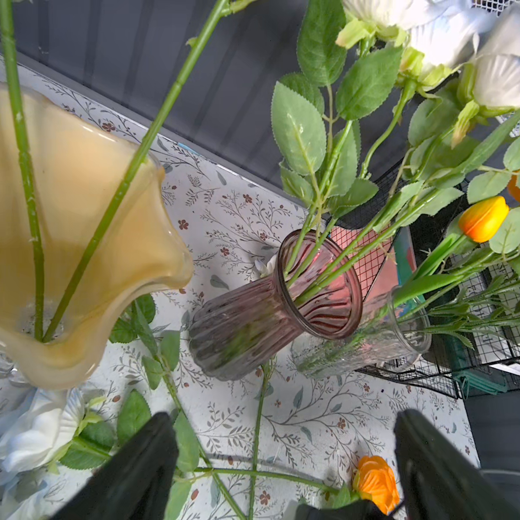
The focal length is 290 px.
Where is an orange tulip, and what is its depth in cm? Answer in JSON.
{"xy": [480, 221], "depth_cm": 29.0}
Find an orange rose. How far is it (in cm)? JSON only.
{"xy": [374, 482], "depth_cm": 39.8}
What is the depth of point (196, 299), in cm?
41.0
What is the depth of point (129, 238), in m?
0.190
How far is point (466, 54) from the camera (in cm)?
21.2
